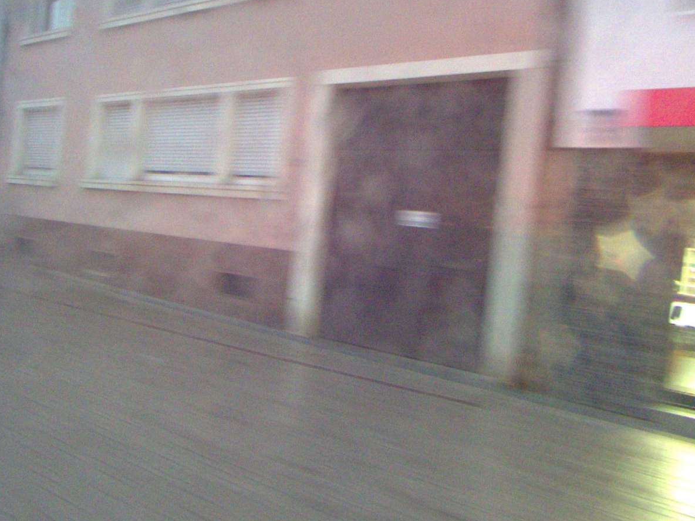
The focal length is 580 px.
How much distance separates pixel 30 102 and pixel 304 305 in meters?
8.27

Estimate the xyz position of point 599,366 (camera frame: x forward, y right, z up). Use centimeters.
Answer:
(629, 254, -104)

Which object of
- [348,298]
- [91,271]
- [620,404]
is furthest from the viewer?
[91,271]

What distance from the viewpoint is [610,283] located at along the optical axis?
6.31 m

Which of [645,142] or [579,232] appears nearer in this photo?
[645,142]

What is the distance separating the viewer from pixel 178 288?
941 centimetres

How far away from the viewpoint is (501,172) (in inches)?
280

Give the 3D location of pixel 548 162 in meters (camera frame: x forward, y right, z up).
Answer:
(6.66, 2.19, 1.05)

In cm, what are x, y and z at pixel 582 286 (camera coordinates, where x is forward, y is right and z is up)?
(646, 245, -26)

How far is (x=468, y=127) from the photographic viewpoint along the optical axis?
7.31 meters

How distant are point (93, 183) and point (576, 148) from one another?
832 centimetres

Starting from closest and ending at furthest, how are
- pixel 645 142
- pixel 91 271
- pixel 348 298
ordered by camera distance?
pixel 645 142
pixel 348 298
pixel 91 271

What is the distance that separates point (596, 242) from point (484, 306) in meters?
1.43

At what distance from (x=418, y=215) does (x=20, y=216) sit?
29.9ft

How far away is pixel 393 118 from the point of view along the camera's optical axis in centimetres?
788

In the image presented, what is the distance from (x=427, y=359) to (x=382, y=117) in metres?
3.15

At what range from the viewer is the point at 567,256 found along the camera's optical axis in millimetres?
6496

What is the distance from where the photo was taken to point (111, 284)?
10223mm

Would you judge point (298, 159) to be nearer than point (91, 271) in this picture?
Yes

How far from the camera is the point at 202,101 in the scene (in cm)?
952

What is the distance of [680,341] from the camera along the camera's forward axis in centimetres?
636

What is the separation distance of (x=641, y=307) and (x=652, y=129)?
179 centimetres

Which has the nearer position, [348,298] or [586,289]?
[586,289]
